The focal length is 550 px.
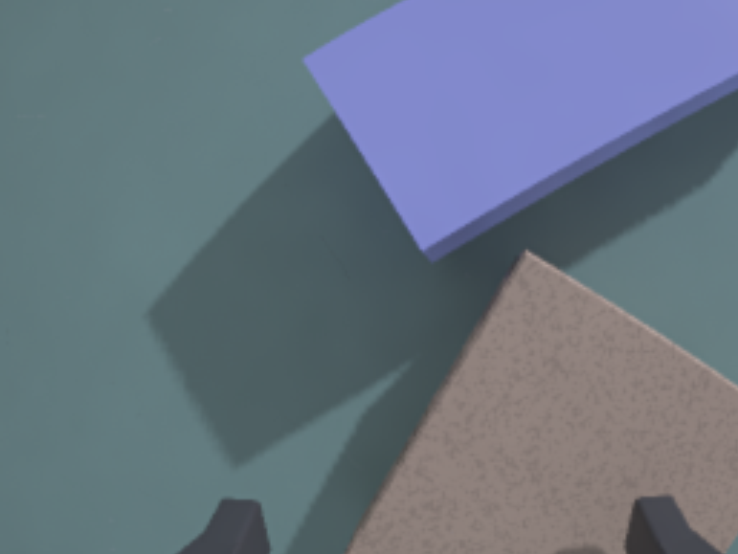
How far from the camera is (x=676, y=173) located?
0.397 ft

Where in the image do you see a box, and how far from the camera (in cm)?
[564, 472], 10.1 cm

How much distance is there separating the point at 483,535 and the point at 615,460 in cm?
3.2

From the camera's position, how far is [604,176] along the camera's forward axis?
12.4 cm

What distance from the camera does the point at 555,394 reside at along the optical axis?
102 millimetres

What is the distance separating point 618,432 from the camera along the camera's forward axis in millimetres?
99

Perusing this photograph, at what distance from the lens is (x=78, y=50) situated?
153 mm

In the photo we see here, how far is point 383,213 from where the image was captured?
13.3cm

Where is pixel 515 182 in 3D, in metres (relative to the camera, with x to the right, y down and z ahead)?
(0.026, -0.018, 0.097)

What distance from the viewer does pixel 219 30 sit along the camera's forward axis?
14.4 cm

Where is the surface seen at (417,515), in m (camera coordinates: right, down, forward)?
(0.009, 0.049, 0.105)

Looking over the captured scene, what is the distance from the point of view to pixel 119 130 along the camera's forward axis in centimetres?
14.8

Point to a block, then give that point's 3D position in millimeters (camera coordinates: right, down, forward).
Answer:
(584, 47), at (40, -46, 96)
